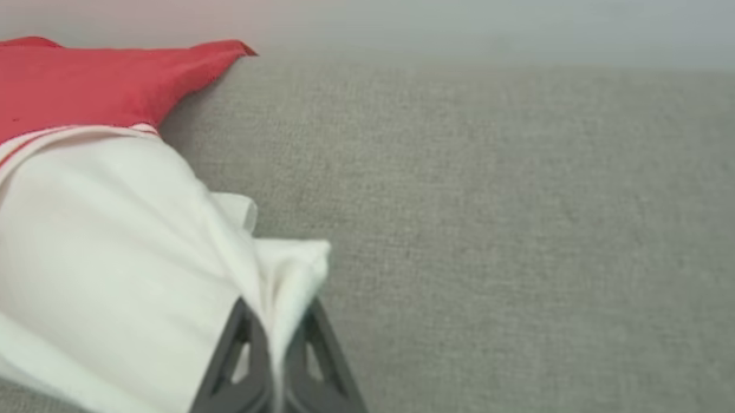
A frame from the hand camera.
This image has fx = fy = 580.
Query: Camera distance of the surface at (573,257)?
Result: That's 0.220 metres.
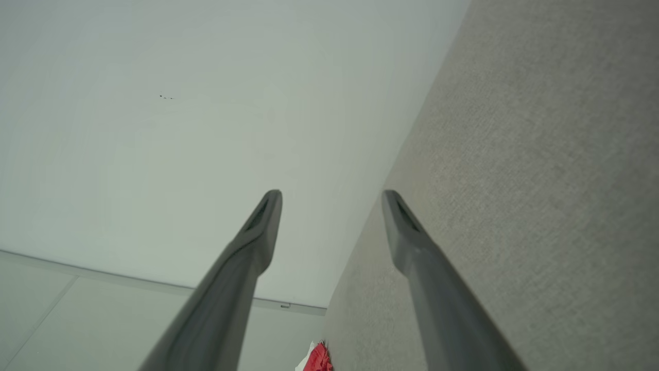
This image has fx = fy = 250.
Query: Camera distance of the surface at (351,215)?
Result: That's 0.746 metres.
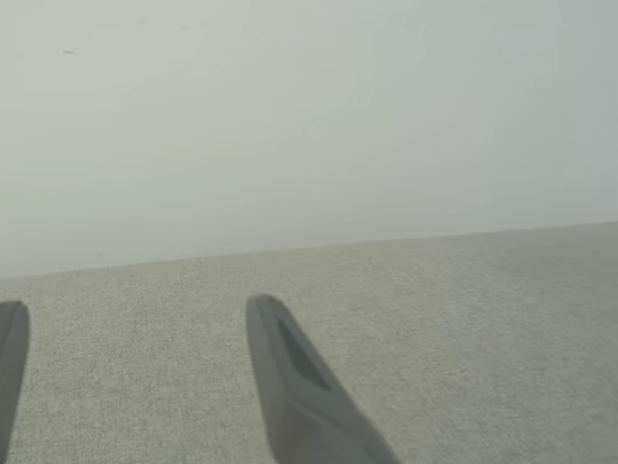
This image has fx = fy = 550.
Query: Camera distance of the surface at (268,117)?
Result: That's 0.602 metres.
